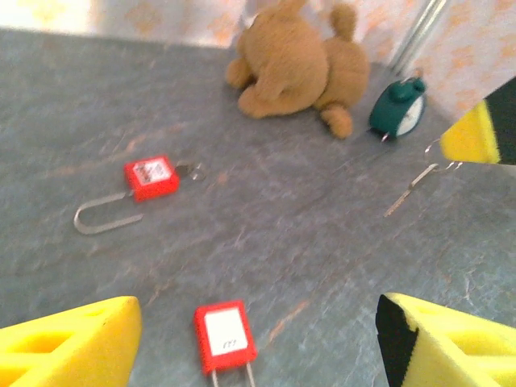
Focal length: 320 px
Input: The key is the destination. Which way should the red padlock be pushed: left or right?
Output: right
Input: If the key were pushed to the red padlock, would it move closer to the viewer or farther from the viewer?
Output: closer
Input: If the robot picked up the red padlock and carried it over to the key, would it move up or down in the image?
Output: up
